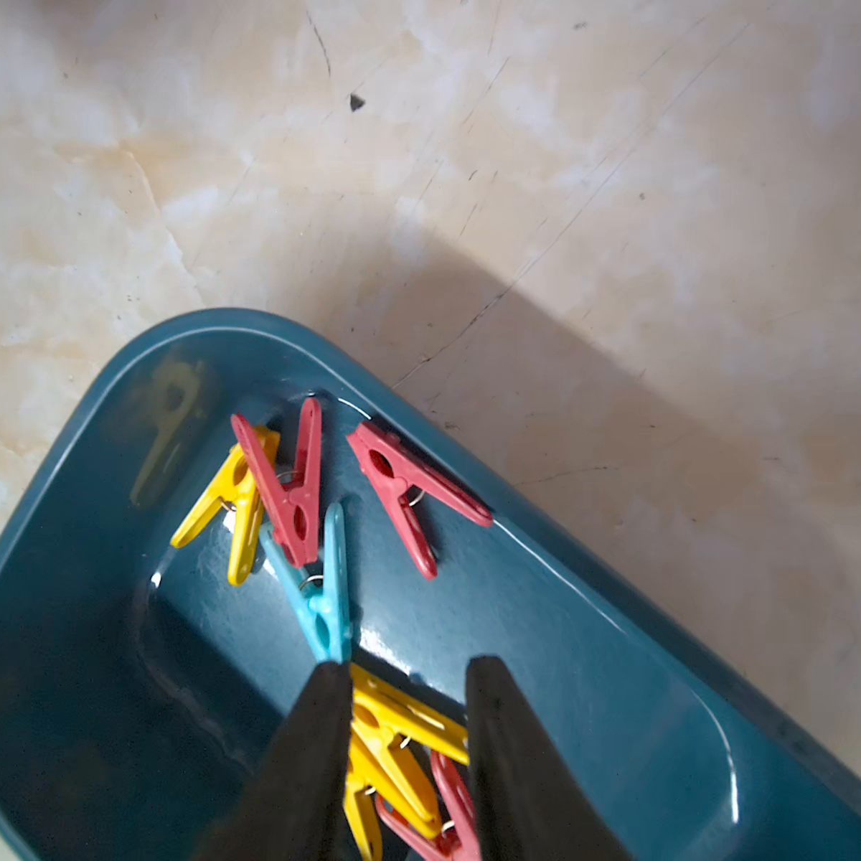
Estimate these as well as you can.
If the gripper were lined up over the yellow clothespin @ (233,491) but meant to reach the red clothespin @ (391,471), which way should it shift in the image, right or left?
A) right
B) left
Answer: A
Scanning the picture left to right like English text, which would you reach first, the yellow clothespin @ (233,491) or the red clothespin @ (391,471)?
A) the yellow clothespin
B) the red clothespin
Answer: A
